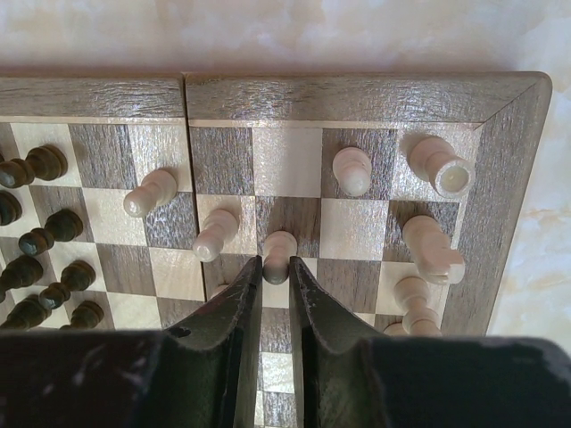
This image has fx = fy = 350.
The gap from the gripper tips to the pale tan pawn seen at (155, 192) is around 60 millimetres.
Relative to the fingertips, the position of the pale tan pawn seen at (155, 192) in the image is higher.
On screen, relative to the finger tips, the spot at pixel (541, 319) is lower.
